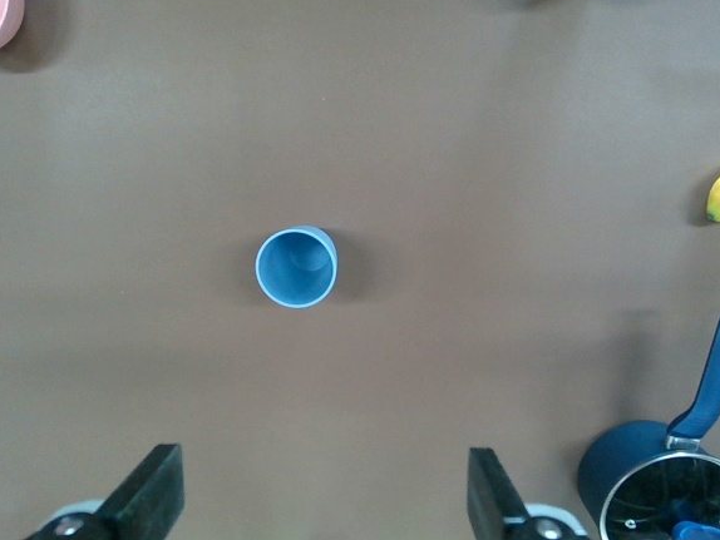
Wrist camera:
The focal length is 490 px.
Operator: Estimate the camera's range to the spot at pixel 276,11. Roughly is fine.
Robot: 53 centimetres
Operator: Need depth of the spot at pixel 499,99 from the camera. Roughly is fine.
Robot: 54 centimetres
Operator: Give me the range from the camera to the spot at pixel 248,231. Roughly is fine.
Robot: 58 centimetres
Operator: Distance of the spot at pixel 248,231 relative to the spot at pixel 276,11? Roughly is fine.
Robot: 24 centimetres
Operator: Quick one: depth of the spot at pixel 152,535? Roughly is fine.
Robot: 13 centimetres
Operator: Kindly provide the distance between the spot at pixel 499,99 and the spot at pixel 152,535. Roughly is fine.
Robot: 53 centimetres
Operator: the depth at the spot at pixel 427,472? Roughly is fine.
Robot: 64 centimetres
